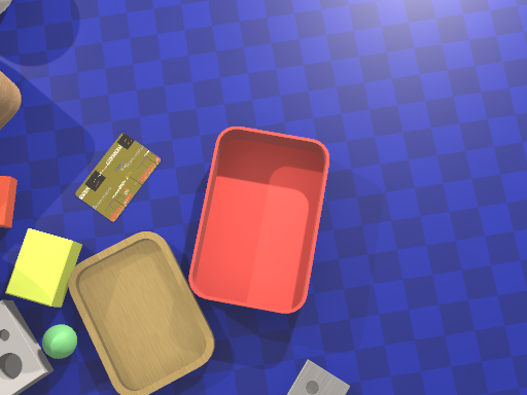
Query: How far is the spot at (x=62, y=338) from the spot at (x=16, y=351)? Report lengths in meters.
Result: 0.048
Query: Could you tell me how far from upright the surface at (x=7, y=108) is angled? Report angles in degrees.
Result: 0
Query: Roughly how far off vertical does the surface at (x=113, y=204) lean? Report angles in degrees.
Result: 90
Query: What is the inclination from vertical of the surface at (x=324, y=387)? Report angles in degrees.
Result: 89
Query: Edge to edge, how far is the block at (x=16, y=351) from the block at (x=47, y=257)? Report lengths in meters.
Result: 0.008
